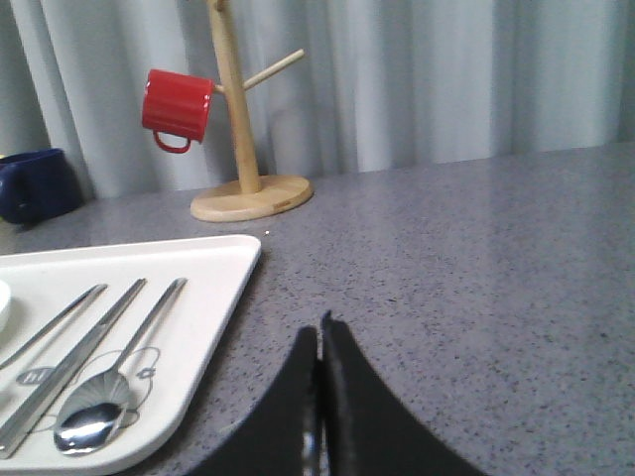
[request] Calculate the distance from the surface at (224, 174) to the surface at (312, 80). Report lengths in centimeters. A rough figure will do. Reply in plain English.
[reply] Best guess: 18 cm.
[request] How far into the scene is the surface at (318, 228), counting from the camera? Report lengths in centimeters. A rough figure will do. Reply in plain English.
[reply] Roughly 49 cm from the viewpoint.
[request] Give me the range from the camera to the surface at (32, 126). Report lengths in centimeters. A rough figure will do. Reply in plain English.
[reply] It's roughly 73 cm from the lens.
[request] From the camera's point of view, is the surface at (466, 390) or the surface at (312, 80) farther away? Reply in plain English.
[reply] Looks like the surface at (312, 80).
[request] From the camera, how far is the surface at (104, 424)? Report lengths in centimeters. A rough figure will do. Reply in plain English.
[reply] About 25 cm from the camera.
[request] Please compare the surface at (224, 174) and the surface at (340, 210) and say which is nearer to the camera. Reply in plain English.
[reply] the surface at (340, 210)
